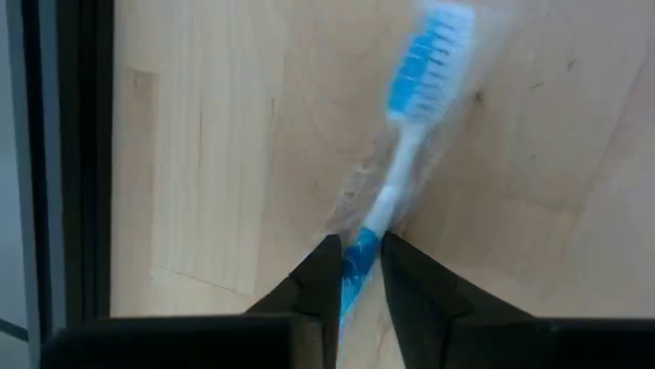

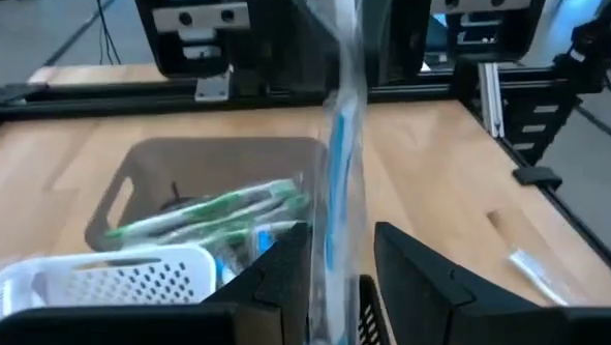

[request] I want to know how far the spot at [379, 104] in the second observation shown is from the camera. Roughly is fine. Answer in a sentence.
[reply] It's roughly 56 cm from the lens.
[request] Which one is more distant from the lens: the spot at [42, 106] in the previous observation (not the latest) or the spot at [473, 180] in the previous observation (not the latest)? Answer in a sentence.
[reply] That's the spot at [42, 106] in the previous observation (not the latest).
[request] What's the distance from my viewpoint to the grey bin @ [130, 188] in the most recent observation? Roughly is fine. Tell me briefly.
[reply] About 32 cm.
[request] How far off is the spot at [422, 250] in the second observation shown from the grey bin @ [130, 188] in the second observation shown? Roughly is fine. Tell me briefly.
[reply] About 31 cm.
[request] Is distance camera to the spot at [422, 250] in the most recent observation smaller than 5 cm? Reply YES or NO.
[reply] NO
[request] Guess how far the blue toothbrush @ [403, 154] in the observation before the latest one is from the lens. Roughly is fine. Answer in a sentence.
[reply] I'd estimate 9 cm.
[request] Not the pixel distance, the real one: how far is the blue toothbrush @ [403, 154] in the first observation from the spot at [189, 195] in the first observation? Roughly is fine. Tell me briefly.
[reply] Around 7 cm, point to point.
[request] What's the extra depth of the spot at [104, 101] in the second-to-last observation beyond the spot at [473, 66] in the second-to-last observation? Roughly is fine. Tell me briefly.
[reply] Roughly 2 cm.
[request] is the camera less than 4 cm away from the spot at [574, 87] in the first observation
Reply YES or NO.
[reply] NO
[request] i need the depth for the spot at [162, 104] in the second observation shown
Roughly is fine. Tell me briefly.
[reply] About 51 cm.
